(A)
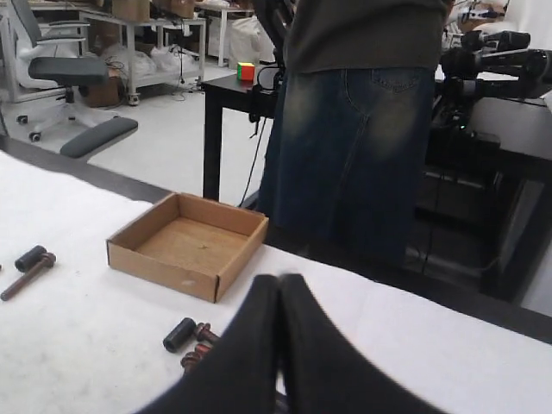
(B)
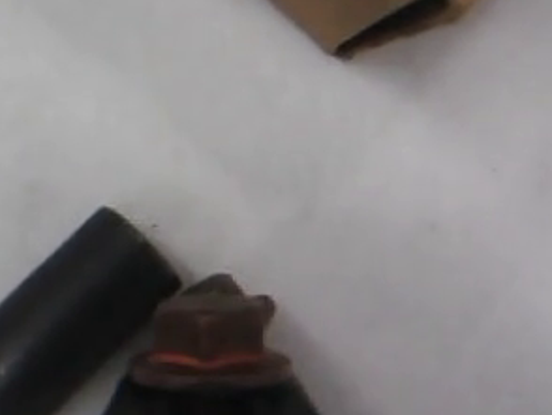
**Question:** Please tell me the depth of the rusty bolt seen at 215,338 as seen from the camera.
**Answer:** Around 10.9 centimetres

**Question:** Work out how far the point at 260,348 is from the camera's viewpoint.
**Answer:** Around 11.5 centimetres

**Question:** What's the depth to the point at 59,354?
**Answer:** Around 13.0 centimetres

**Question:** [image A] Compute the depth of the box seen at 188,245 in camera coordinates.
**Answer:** Around 58.3 centimetres

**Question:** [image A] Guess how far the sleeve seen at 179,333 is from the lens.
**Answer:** Around 42.4 centimetres

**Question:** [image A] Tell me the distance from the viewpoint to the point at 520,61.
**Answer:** Around 95.6 centimetres

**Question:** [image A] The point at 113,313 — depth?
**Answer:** Around 45.8 centimetres

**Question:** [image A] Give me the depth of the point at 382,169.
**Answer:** Around 77.3 centimetres

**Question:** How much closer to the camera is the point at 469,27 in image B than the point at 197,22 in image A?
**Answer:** 378.8 centimetres

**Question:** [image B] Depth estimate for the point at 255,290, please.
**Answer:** Around 15.4 centimetres

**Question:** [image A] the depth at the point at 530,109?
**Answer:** Around 167.4 centimetres

